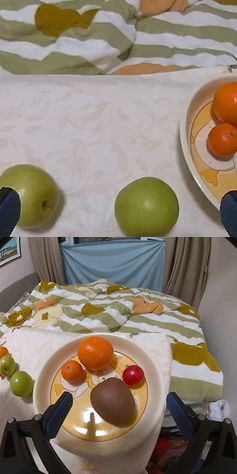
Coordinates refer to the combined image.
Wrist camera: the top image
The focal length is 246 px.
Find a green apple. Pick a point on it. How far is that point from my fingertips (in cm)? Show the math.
Where the fingertips would meet: at (121, 185), depth ≈ 13.1 cm
Green apple: at (146, 208), depth ≈ 17.6 cm
Ahead = object depth - fingertip depth = 17.6 - 13.1 = 4.5 cm
Right of the fingertips ≈ 1.9 cm
Down from the fingertips ≈ 3.0 cm
Total distance = sqrt(ahead^2 + right^2 + down^2) = sqrt(4.5^2 + 1.9^2 + 3.0^2) = 5.7 cm
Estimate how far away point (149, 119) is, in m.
0.277
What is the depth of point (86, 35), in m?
0.546
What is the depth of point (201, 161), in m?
0.246
